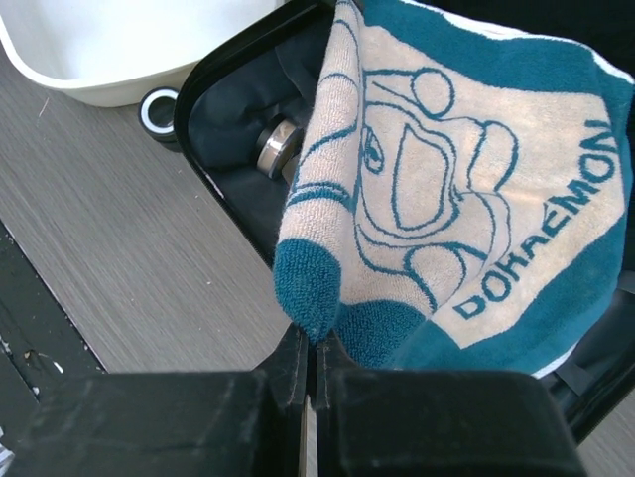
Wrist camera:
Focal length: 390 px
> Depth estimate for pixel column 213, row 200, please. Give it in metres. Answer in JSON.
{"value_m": 0.404}
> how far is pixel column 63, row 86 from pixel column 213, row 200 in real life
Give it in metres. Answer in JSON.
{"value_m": 0.169}
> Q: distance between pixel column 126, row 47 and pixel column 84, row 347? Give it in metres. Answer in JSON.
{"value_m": 0.312}
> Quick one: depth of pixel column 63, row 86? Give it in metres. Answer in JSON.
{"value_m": 0.355}
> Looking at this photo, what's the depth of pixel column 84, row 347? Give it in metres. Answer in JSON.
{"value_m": 0.378}
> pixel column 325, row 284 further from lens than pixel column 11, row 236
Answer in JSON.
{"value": false}
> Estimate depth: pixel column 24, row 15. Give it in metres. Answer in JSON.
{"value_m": 0.390}
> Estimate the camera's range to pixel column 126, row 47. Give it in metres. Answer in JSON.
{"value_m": 0.407}
